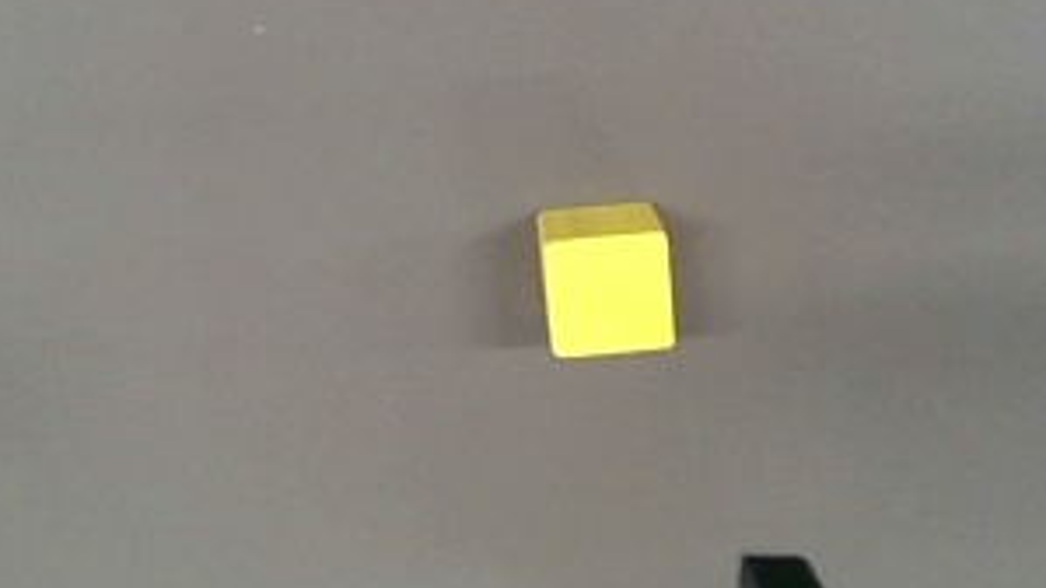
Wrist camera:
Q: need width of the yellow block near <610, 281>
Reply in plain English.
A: Something like 2.0 in.
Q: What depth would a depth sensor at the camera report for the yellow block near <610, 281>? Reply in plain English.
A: Depth: 21.2 in.
